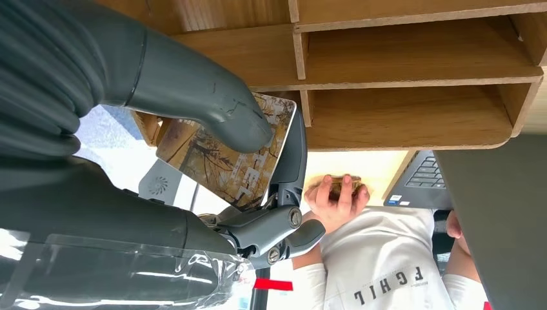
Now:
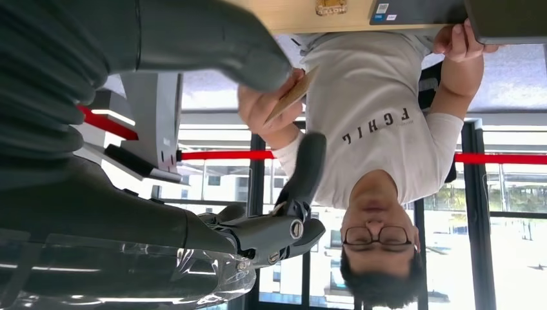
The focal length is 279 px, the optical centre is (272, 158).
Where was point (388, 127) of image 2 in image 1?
[402, 288]
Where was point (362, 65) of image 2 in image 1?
[374, 220]
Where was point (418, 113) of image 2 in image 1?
[433, 273]
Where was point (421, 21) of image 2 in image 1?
[432, 207]
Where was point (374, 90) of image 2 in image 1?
[387, 247]
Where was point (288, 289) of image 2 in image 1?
out of view
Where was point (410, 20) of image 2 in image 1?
[423, 206]
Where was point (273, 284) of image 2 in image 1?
out of view
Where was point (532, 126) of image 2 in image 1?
out of view
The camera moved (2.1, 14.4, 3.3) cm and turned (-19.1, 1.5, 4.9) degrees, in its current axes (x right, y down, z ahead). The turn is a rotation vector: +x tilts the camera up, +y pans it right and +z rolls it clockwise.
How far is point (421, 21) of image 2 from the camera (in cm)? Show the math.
Same point in image 1: (432, 207)
Lens distortion: small
Without the rotation = (432, 207) rotated by (19.1, -1.5, -4.9) degrees = (423, 100)
Disparity in y = 100 - 21 = 79 px
Pixels from centre = 100 - 158 = -58 px
Depth = (focal length × move down - pixels from centre × move ahead) / disparity = (279 × 14.4 - (-58) × 3.3) / 79 = (4017.6 - (-191.4)) / 79 = 4209 / 79 = 53.3 cm
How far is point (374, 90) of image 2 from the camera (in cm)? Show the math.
Same point in image 1: (387, 247)
Lens distortion: small
Without the rotation = (387, 247) rotated by (19.1, -1.5, -4.9) degrees = (377, 142)
Disparity in y = 142 - 90 = 52 px
Pixels from centre = 142 - 158 = -16 px
Depth = (focal length × move down - pixels from centre × move ahead) / disparity = (279 × 14.4 - (-16) × 3.3) / 52 = (4017.6 - (-52.8)) / 52 = 4070.4 / 52 = 78.3 cm
